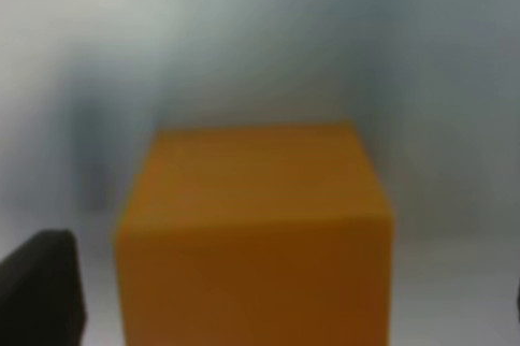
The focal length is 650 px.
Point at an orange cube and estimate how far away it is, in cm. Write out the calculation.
Position in the image: (255, 229)
Endpoints: (117, 234), (392, 234)
Size in pixels = 392 - 117 = 275 px
Physical size ≈ 3.9 cm
Depth = focal length × physical size / size in pixels = 650 × 3.9 / 275 = 9.2 cm
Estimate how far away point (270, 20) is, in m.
0.129
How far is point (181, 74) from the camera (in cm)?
13.1
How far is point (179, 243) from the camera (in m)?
0.093
